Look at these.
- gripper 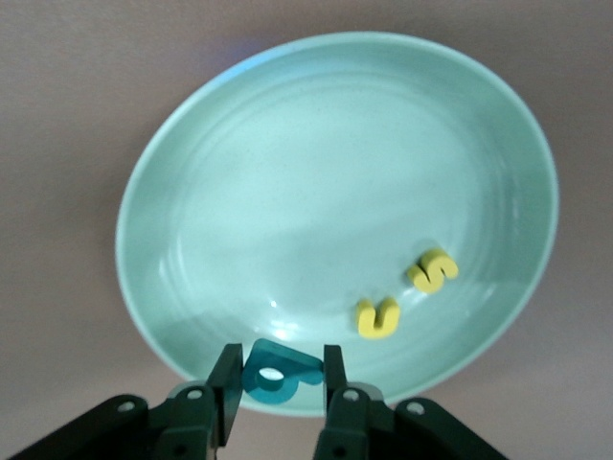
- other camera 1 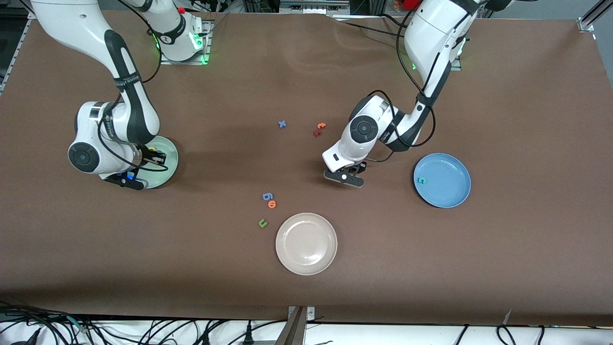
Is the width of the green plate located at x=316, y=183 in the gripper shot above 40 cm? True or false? False.
